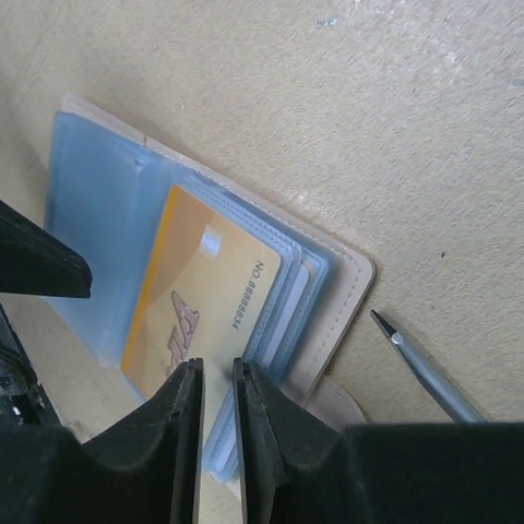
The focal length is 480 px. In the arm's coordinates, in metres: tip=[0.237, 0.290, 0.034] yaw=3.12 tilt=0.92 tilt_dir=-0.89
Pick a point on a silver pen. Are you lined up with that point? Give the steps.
Silver pen: at (423, 371)
Spot straight below the gripper: (237, 345)
Error right in the image ≈ 0.056 m
Error up in the image ≈ 0.002 m
Image right, in the arm's axes = (cos(yaw), sin(yaw)) = (cos(3.12), sin(3.12)) = (-1.000, 0.022)
Image up, in the arm's axes = (-sin(yaw), cos(yaw)) = (-0.022, -1.000)
Move = error right × image right + error up × image up = 0.056 × (-1.000, 0.022) + 0.002 × (-0.022, -1.000) = (-0.056, -0.001) m
New position = tip + move = (0.237, 0.290) + (-0.056, -0.001) = (0.181, 0.289) m
Distance to move = √((-0.056)² + (-0.001)²) = 0.056 m
Lined up (within 0.02 m)? 0.056 ≥ 0.02, so no
